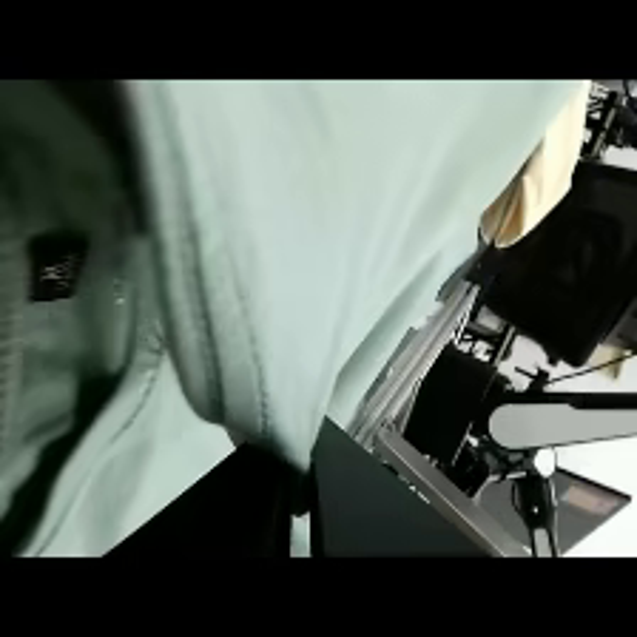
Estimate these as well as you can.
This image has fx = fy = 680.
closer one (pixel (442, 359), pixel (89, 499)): pixel (89, 499)
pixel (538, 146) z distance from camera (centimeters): 88.2
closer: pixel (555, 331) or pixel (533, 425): pixel (533, 425)
